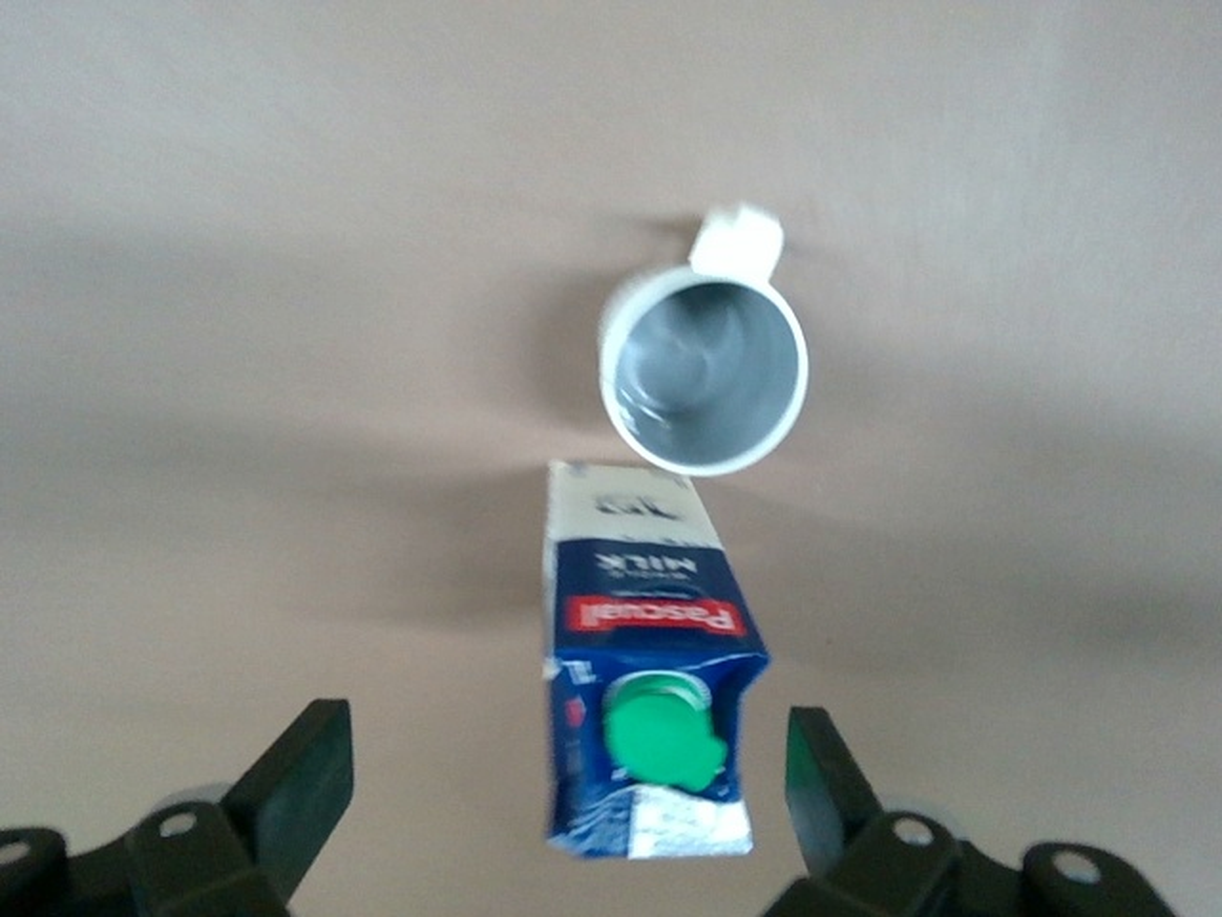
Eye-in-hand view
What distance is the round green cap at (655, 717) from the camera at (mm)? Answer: 223 mm
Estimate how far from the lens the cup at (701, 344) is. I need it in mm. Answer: 390 mm
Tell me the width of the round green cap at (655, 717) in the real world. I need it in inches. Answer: 1.3 in
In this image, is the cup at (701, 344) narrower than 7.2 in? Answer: Yes
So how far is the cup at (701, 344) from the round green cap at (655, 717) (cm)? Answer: 22.0 cm
